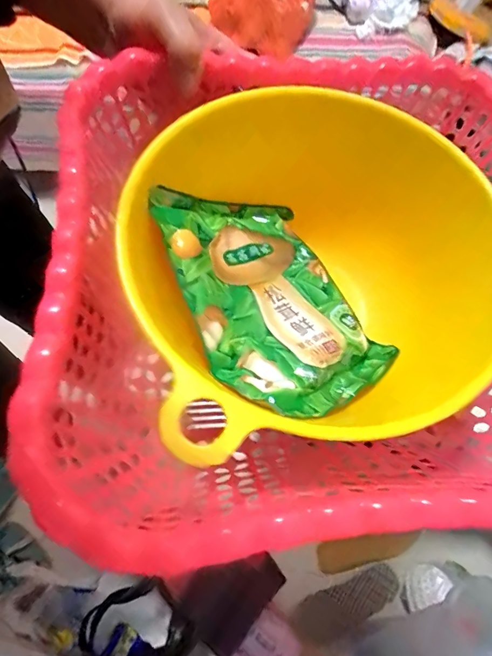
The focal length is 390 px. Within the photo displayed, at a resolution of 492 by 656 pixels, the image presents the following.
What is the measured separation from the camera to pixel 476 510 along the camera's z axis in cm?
17.0

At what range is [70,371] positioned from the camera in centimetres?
18.4

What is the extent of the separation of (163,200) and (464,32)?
2.761 ft

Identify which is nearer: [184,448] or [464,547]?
[184,448]

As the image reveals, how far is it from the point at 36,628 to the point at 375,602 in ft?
2.02

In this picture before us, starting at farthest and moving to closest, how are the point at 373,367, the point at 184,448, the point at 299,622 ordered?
the point at 299,622, the point at 373,367, the point at 184,448

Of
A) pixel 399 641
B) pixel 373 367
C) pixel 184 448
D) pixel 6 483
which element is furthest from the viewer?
pixel 6 483

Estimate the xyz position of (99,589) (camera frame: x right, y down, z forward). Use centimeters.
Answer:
(-26.0, 46.4, 69.8)

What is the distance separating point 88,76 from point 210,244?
0.438 ft

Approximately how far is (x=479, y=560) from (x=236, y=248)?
0.85m

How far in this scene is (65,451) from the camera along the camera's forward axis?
0.17 m

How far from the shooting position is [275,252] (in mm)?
269

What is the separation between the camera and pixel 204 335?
0.695ft

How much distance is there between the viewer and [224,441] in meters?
0.16

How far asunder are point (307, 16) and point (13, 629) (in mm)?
1283

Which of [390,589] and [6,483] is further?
[6,483]

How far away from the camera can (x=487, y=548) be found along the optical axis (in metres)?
0.78

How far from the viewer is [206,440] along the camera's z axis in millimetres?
159

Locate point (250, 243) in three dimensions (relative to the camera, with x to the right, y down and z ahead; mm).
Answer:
(3, -57, 266)

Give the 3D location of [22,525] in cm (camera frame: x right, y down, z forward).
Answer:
(-46.6, 41.2, 82.0)

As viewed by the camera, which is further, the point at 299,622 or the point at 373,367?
the point at 299,622

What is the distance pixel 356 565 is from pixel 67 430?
2.667 feet

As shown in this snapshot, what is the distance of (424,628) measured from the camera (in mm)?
620
